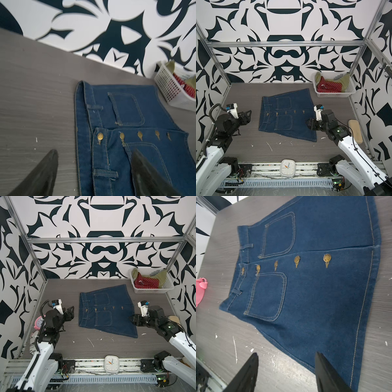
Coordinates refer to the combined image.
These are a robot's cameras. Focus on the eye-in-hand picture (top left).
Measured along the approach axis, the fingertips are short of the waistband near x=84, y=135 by 6 inches.
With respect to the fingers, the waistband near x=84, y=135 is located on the left.
